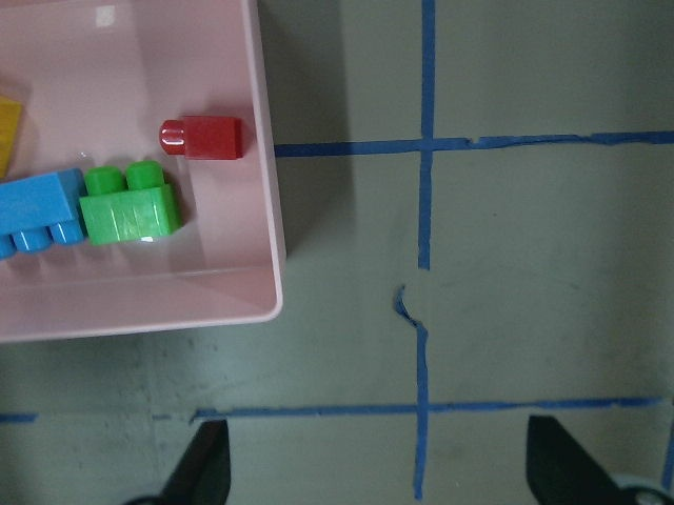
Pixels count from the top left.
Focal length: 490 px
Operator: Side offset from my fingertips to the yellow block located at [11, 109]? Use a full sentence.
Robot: The sideways correction needed to align the end effector with the yellow block located at [11, 109] is 26.4 cm to the left.
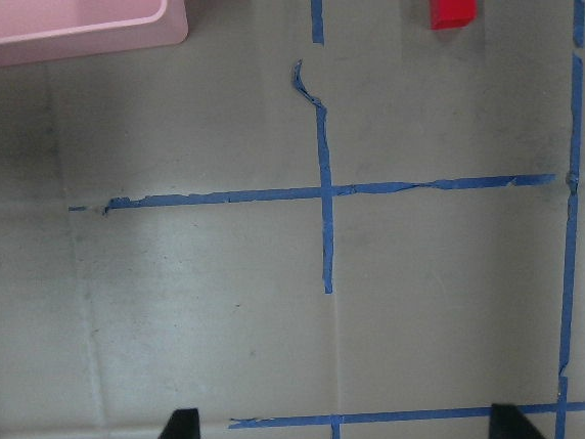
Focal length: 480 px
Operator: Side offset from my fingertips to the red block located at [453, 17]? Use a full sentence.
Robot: The sideways correction needed to align the end effector with the red block located at [453, 17] is 11.1 cm to the right.
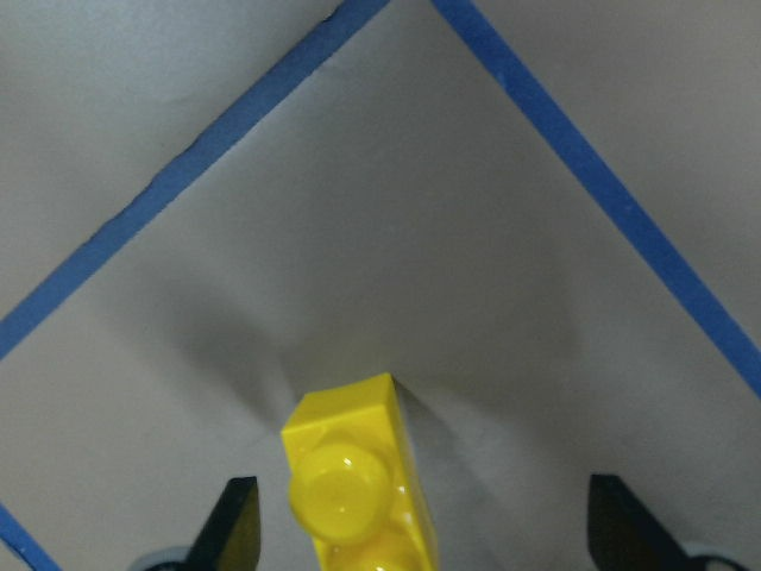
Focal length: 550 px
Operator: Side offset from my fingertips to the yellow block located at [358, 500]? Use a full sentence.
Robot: The sideways correction needed to align the end effector with the yellow block located at [358, 500] is 1.9 cm to the left.
